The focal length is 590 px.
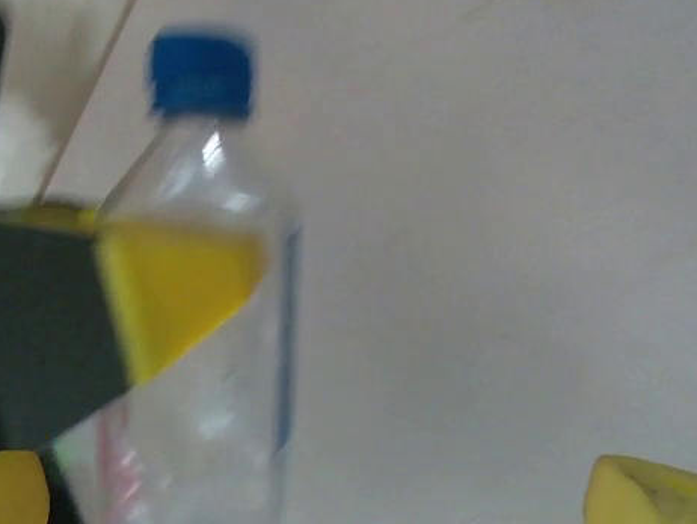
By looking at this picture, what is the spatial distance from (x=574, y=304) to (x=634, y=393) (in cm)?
3.8

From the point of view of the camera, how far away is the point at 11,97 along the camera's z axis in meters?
0.586

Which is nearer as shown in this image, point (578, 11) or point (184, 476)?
point (184, 476)

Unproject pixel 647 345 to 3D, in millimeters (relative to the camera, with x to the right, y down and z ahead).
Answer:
(104, 29, 212)

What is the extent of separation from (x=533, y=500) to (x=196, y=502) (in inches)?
4.90

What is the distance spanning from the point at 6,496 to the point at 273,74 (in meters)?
0.347

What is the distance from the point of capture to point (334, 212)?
323 millimetres

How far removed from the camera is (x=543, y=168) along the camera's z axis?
254 millimetres

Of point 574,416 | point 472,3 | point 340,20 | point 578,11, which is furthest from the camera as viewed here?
point 340,20

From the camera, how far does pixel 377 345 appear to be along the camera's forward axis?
11.13 inches

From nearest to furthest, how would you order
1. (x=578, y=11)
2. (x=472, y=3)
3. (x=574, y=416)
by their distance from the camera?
1. (x=574, y=416)
2. (x=578, y=11)
3. (x=472, y=3)

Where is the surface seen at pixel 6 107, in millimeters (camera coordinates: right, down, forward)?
(-352, -159, 587)

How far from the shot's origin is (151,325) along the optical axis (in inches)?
5.06

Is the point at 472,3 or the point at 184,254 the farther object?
the point at 472,3

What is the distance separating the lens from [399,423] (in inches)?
10.39

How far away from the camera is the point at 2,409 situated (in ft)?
0.405

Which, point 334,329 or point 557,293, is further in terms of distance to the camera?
point 334,329

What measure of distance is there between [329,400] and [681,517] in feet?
0.739

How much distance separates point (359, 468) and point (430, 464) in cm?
3.7

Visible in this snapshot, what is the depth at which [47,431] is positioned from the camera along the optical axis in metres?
0.125

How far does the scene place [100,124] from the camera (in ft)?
1.774

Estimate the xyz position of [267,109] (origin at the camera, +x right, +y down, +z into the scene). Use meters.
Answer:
(-0.053, -0.099, 0.383)

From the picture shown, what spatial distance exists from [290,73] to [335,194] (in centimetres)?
10.3
